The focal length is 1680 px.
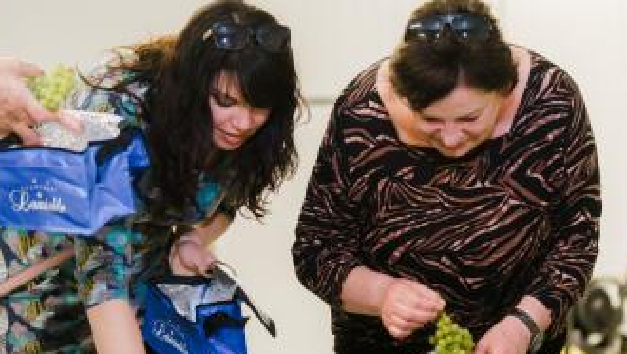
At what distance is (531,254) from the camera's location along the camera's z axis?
3.00m

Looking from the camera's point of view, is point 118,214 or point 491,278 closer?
point 118,214

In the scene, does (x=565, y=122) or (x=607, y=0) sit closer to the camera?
(x=565, y=122)

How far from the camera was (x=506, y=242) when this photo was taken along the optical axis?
2967 millimetres

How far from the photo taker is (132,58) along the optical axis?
8.76ft

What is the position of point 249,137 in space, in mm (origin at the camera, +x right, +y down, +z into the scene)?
(-102, -63, 2708)

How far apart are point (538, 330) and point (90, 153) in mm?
872

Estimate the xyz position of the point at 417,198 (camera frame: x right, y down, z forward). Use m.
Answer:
(0.18, 0.04, 2.97)

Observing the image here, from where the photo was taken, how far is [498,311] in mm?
3055

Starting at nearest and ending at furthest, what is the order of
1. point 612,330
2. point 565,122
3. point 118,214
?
point 118,214 → point 565,122 → point 612,330

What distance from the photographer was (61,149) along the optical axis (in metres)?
2.45

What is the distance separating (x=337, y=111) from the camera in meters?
3.02

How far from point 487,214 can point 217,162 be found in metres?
0.54

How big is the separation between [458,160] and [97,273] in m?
0.72

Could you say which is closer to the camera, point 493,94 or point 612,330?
point 493,94

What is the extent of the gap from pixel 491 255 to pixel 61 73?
0.91 m

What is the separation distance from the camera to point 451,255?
2.98 meters

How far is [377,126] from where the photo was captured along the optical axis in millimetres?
2963

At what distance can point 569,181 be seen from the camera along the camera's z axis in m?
2.97

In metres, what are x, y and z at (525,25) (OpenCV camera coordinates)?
(1.11, -0.80, 8.96)

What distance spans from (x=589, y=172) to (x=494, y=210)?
18 centimetres

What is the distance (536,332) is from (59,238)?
32.3 inches

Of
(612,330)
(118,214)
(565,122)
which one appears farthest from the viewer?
(612,330)
